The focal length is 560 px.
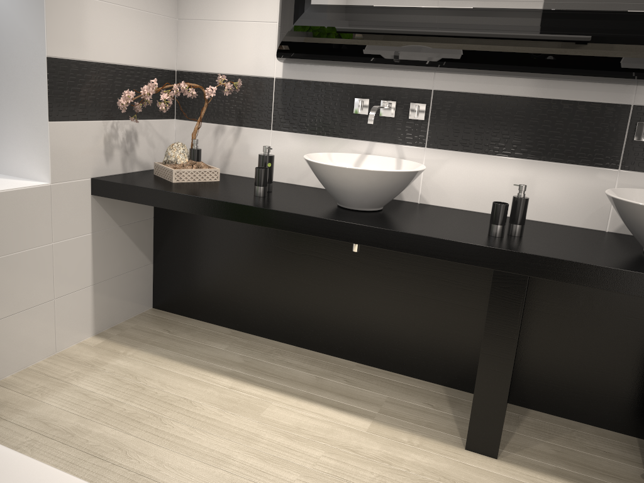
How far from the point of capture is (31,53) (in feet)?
8.01

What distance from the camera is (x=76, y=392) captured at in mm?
2423

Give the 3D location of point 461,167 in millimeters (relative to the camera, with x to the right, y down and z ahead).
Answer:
(673, -268, 2691)

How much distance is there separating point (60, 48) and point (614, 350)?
276 centimetres

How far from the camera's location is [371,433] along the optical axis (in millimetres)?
2304

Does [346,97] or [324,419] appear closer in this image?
[324,419]

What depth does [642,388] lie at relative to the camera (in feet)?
7.81

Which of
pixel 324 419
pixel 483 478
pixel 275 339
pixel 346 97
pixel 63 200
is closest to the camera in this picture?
pixel 483 478

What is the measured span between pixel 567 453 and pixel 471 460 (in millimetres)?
424

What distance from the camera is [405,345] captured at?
9.10 ft

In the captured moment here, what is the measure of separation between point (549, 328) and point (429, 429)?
0.70 metres

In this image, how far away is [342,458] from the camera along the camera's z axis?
213 centimetres

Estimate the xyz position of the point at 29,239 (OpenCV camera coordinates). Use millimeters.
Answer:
(-1302, 75, 2484)

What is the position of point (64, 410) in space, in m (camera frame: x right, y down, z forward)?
(-1.06, 0.77, 2.29)

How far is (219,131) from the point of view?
3.18 meters

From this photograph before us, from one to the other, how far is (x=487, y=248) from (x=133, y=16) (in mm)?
2096

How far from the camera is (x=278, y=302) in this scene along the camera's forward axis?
9.90 ft

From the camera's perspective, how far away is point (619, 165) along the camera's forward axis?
7.98 ft

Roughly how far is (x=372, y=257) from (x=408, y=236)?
0.60 metres

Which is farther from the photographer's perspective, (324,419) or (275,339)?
(275,339)

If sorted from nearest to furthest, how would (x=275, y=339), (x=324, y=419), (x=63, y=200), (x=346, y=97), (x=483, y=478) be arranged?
(x=483, y=478) < (x=324, y=419) < (x=63, y=200) < (x=346, y=97) < (x=275, y=339)

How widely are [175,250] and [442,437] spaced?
70.3 inches

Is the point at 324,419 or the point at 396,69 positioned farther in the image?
the point at 396,69
